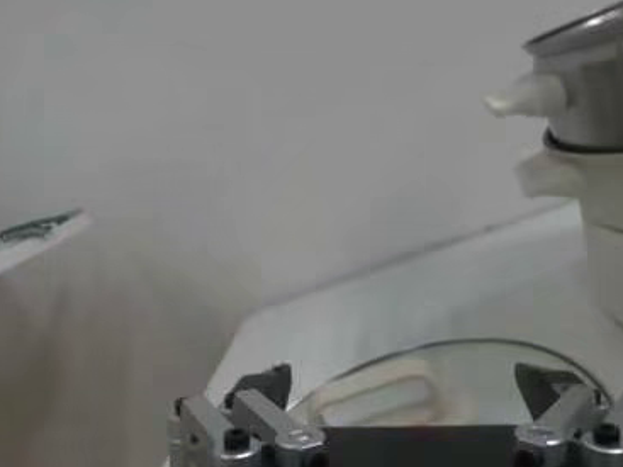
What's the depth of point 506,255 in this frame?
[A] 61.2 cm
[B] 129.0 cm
[A] 61.2 cm
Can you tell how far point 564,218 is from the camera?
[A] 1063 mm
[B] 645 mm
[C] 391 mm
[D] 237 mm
[B] 645 mm
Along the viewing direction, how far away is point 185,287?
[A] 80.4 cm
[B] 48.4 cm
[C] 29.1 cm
[A] 80.4 cm
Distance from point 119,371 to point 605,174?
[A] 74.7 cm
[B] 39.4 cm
[A] 74.7 cm
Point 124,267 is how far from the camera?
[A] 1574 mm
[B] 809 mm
[B] 809 mm
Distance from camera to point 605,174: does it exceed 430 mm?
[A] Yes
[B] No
[B] No
